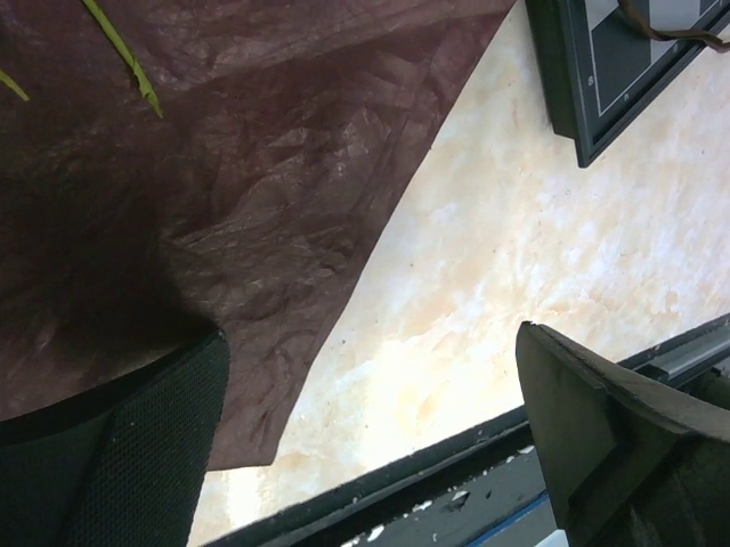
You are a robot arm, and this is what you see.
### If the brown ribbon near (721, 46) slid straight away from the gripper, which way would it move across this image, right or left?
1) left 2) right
2) right

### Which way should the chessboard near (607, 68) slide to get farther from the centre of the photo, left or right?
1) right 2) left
1) right

